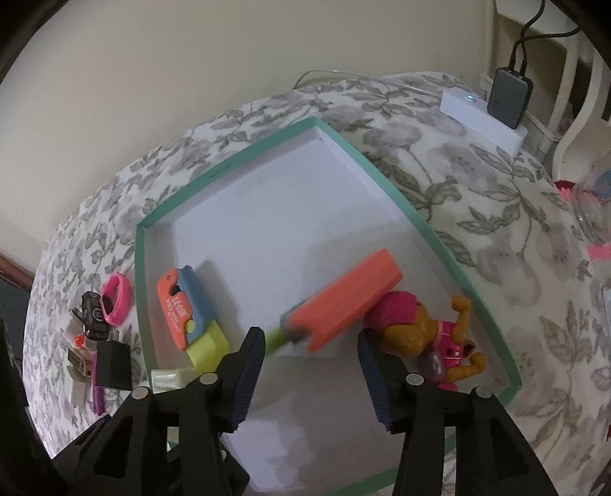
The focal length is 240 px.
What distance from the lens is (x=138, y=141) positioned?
15.07 inches

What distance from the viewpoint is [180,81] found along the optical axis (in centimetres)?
30.8

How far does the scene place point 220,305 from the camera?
182 mm

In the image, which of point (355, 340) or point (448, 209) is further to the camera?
point (448, 209)

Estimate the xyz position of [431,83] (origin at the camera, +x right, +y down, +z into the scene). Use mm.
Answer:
(194, -266, 277)

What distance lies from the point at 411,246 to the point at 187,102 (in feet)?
1.434

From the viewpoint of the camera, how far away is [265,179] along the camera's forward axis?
23.5 centimetres

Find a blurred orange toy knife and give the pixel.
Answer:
(344, 302)

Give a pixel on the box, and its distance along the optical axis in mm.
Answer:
(422, 225), 145 mm

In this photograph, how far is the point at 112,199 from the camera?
350 millimetres

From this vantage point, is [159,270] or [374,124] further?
[374,124]

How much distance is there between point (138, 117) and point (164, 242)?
12.77 inches

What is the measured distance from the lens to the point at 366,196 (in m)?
0.197

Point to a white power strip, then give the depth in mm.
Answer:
(481, 115), 192 mm

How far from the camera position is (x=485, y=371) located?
111 mm

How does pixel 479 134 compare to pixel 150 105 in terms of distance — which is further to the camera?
pixel 150 105

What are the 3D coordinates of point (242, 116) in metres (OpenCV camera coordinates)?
(-0.097, -0.207, 0.327)

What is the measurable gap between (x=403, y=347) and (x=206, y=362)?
0.130 m

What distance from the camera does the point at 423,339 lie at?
103 millimetres

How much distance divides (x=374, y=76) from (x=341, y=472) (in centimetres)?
48.6
